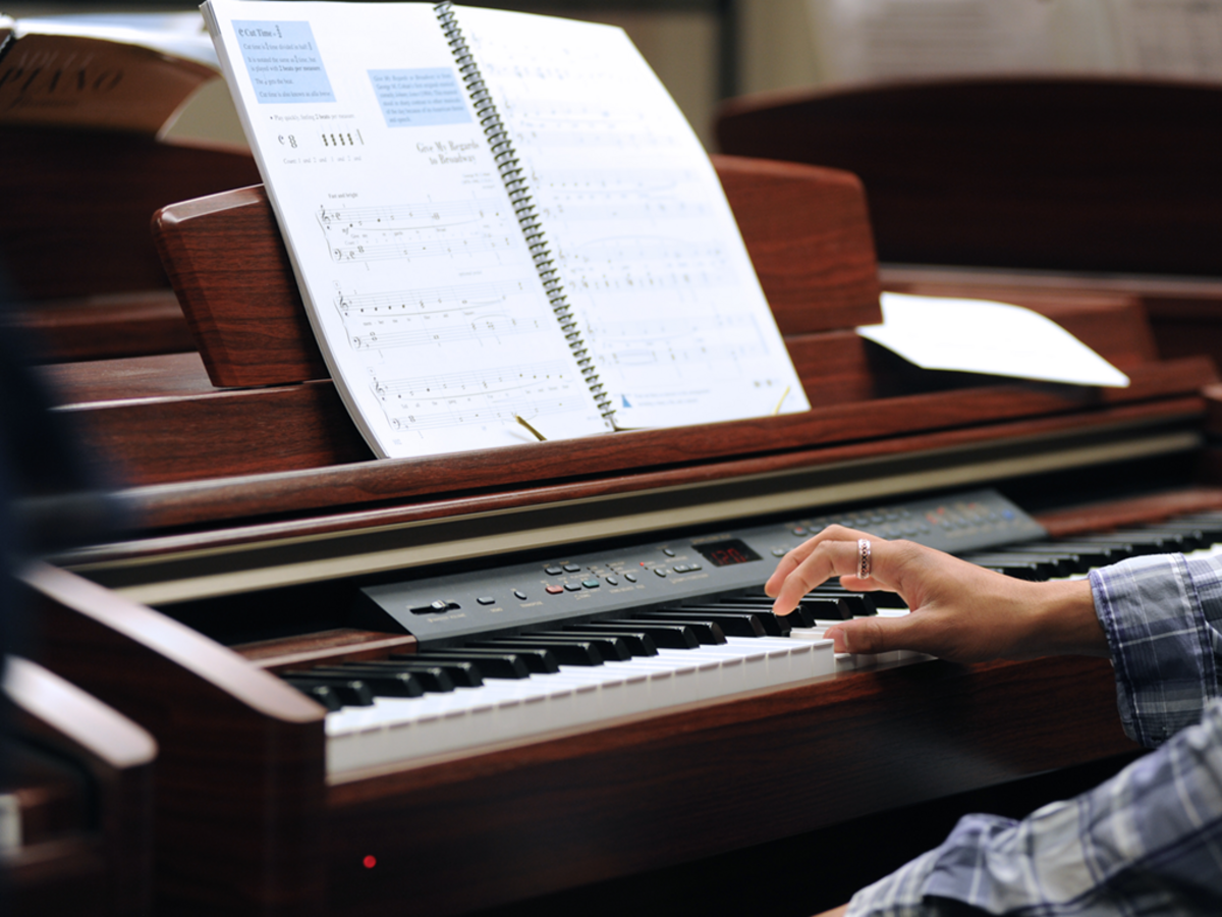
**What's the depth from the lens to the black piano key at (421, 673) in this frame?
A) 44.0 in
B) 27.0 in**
A) 44.0 in

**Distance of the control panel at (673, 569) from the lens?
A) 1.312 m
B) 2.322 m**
A) 1.312 m

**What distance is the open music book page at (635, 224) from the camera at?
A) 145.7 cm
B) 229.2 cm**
A) 145.7 cm

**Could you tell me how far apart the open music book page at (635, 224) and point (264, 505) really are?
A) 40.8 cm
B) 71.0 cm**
A) 40.8 cm

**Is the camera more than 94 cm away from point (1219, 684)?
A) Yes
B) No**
A) Yes

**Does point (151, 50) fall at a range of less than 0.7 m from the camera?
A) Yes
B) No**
B) No

